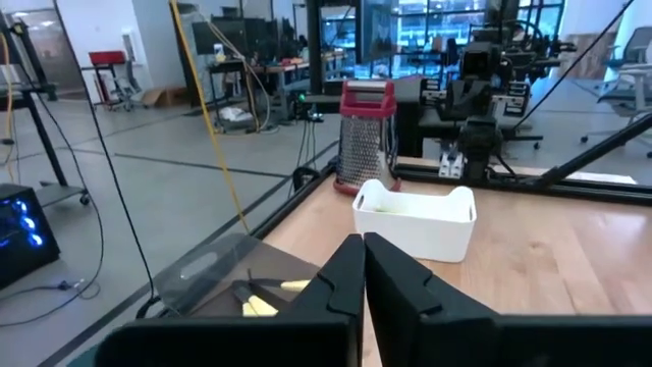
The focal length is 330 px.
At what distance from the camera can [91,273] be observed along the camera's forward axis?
6.282ft

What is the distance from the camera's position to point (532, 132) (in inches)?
149.23

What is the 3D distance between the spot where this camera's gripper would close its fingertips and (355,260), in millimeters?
27

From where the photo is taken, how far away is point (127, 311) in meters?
1.624

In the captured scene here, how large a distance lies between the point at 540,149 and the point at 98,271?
3.851 meters

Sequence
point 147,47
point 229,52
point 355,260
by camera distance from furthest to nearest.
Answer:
point 147,47 → point 229,52 → point 355,260

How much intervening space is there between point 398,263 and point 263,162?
3534 mm

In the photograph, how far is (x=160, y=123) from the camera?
5.289 metres

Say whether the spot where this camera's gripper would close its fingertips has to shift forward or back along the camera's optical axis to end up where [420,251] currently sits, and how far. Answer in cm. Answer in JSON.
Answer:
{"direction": "forward", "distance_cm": 43.2}

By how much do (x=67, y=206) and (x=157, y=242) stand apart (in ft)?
3.944

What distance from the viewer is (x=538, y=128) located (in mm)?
3933

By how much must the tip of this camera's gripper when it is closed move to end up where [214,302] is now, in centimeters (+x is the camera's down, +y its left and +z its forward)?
(14.5, 17.2, 35.6)

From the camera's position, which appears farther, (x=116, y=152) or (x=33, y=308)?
(x=116, y=152)

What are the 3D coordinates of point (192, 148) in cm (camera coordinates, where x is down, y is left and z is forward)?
(-48.0, 170.6, 410.4)

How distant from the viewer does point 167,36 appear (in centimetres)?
582.2

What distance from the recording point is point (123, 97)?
229.59 inches

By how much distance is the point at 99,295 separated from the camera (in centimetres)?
174.6

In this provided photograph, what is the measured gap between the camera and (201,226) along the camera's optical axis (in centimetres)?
237.5

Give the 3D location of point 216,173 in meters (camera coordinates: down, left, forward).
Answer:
(-0.130, 1.124, 3.300)

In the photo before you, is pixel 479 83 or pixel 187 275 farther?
pixel 479 83

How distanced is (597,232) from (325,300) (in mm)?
719

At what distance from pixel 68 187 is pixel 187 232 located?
1419mm

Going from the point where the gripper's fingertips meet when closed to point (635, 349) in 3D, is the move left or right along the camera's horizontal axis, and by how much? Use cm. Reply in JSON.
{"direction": "right", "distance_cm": 2.3}

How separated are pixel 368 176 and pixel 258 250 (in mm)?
347

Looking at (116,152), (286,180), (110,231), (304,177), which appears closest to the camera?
(304,177)

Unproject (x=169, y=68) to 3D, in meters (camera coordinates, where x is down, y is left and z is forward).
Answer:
(-2.149, 2.900, 5.970)

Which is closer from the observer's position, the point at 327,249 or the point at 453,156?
the point at 327,249
